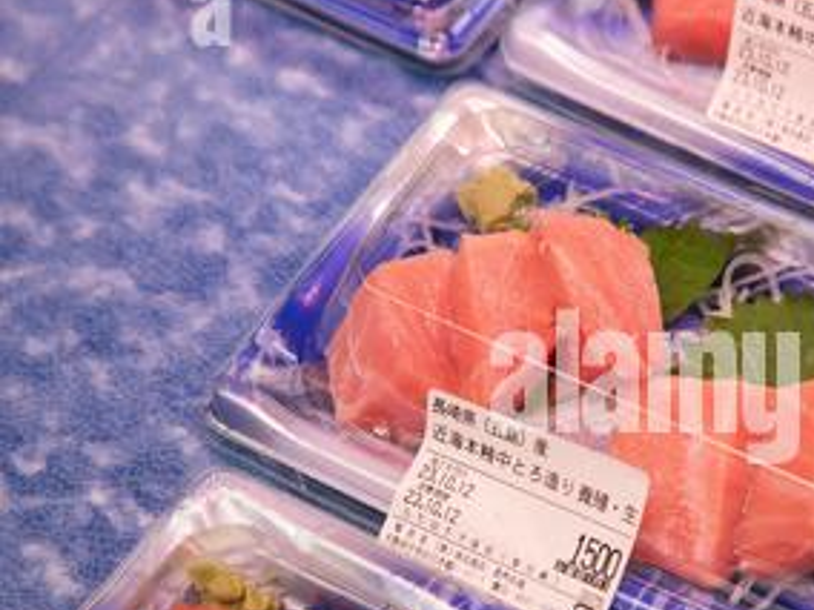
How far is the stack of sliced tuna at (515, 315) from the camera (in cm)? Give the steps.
Edges: (336, 329), (663, 327)
Actual size ≈ 7.9 cm
Size in the image = sqrt((663 - 336)^2 + (329 - 327)^2) = 327 px
Focal length ≈ 2910 px
Depth = focal length * actual size / size in the image = 2910 * 7.9 / 327 = 70.3 cm
